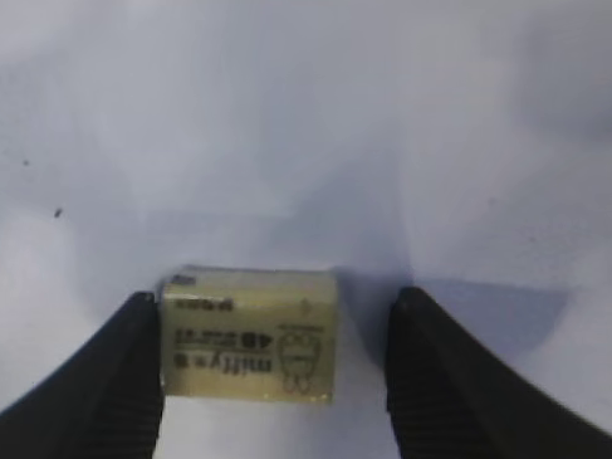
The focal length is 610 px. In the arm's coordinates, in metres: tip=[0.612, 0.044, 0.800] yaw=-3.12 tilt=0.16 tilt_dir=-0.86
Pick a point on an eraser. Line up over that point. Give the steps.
Eraser: pixel (246, 351)
Going straight down, the gripper lands at: (271, 308)
Error right in the image ≈ -0.004 m
Error up in the image ≈ -0.003 m
Image right, in the arm's axes = (cos(yaw), sin(yaw)) = (cos(-3.12), sin(-3.12)) = (-1.000, -0.022)
Image up, in the arm's axes = (-sin(yaw), cos(yaw)) = (0.022, -1.000)
Move = error right × image right + error up × image up = -0.004 × (-1.000, -0.022) + (-0.003) × (0.022, -1.000) = (0.004, 0.003) m
Goal = tip + move = (0.612, 0.044) + (0.004, 0.003) = (0.616, 0.047) m
Length of the move = √(0.004² + 0.003²) = 0.005 m
Lined up before moving (within 0.02 m)? 0.005 < 0.02, so yes
